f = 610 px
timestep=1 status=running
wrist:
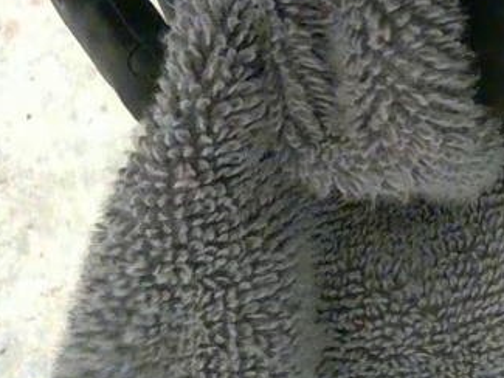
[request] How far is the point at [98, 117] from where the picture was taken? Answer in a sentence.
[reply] The distance between the lens and the point at [98, 117] is 0.649 m.
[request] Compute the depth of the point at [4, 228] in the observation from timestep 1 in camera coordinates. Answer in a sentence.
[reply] Looking through the camera, the point at [4, 228] in the observation from timestep 1 is about 0.631 m away.
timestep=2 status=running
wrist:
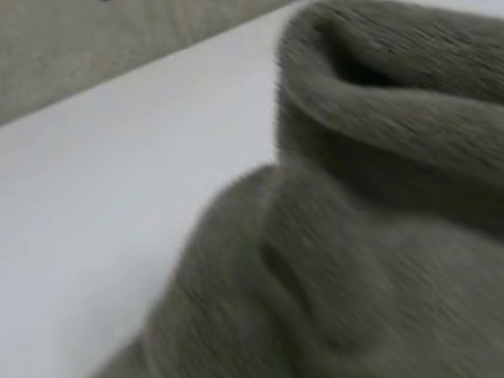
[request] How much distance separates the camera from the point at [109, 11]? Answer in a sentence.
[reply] The point at [109, 11] appears at a camera distance of 0.676 m.
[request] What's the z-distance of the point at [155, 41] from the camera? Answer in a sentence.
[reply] Along the camera's viewing axis, the point at [155, 41] is 0.708 m out.
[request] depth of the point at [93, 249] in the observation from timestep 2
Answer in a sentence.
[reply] The distance from the camera to the point at [93, 249] in the observation from timestep 2 is 0.421 m.
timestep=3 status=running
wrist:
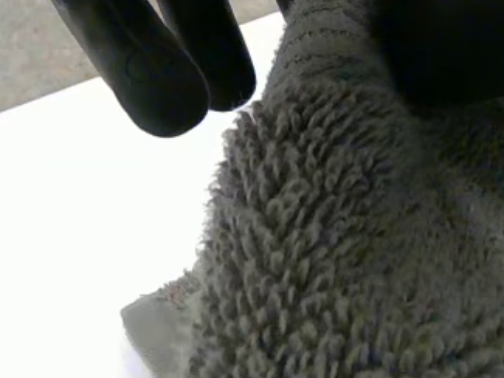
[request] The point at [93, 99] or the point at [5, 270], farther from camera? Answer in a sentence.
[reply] Looking at the point at [93, 99] and the point at [5, 270], the one further back is the point at [93, 99].
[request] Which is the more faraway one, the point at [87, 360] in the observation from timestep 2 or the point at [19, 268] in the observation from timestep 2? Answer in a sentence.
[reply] Measured from the camera, the farther of the point at [87, 360] in the observation from timestep 2 and the point at [19, 268] in the observation from timestep 2 is the point at [19, 268] in the observation from timestep 2.
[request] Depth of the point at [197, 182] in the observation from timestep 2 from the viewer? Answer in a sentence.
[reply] The picture puts the point at [197, 182] in the observation from timestep 2 at a depth of 0.452 m.
